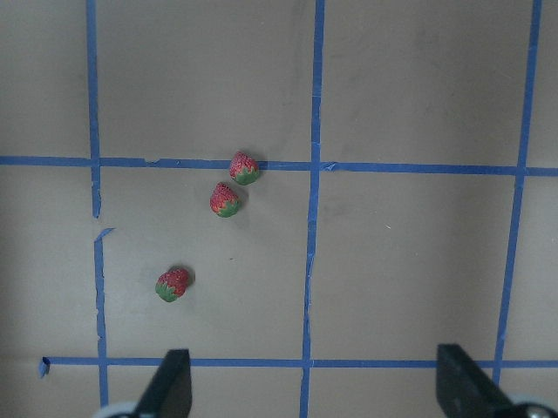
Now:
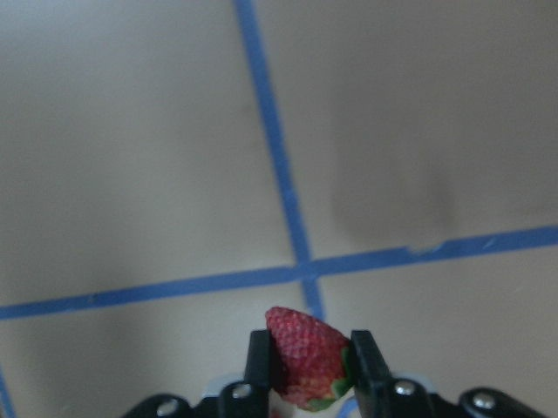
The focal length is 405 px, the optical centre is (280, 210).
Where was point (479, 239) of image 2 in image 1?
[173, 160]
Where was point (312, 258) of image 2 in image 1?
[98, 156]
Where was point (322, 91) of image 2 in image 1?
[116, 78]
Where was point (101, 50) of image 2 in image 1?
[5, 26]
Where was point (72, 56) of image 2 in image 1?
out of view
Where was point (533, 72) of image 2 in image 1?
[203, 95]
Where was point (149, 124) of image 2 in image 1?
[24, 71]
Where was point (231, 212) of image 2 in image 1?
[61, 125]
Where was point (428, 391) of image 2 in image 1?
on the gripper
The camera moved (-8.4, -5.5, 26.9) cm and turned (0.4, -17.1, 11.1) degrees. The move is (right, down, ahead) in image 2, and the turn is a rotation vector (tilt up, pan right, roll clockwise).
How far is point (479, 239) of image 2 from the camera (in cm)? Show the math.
Same point in image 1: (173, 160)
Lens distortion: small
Without the rotation = (173, 160) rotated by (-0.4, 17.1, -11.1) degrees = (289, 174)
Shift in x = 289 - 479 = -190 px
Pixels from centre = 289 - 280 = 9 px
Depth = (focal length × move right - pixels from centre × move ahead) / shift = (405 × (-8.4) - 9 × 26.9) / (-190) = (-3402 - 242.1) / (-190) = -3644.1 / (-190) = 19.2 cm
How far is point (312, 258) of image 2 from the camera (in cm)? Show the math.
Same point in image 1: (98, 156)
Lens distortion: small
Without the rotation = (98, 156) rotated by (-0.4, 17.1, -11.1) degrees = (223, 185)
Shift in x = 223 - 312 = -89 px
Pixels from centre = 223 - 280 = -57 px
Depth = (focal length × move right - pixels from centre × move ahead) / shift = (405 × (-8.4) - (-57) × 26.9) / (-89) = (-3402 - (-1533.3)) / (-89) = -1868.7 / (-89) = 21.0 cm
